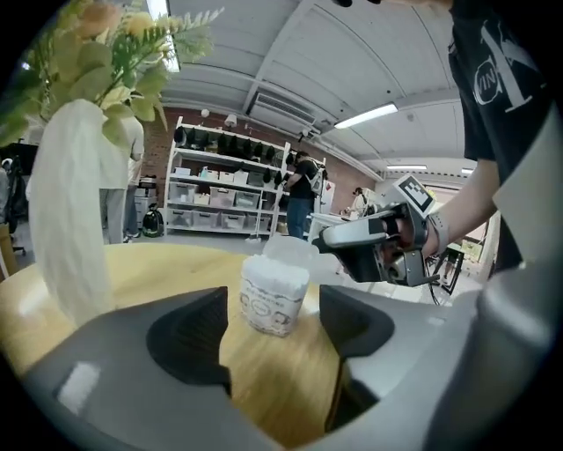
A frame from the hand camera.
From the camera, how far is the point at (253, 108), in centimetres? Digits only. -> 217
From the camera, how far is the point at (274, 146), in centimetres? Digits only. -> 234
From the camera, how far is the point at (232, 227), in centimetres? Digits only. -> 240
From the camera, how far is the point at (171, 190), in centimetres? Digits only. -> 172
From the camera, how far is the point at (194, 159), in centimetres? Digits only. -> 228
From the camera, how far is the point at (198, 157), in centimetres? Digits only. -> 206
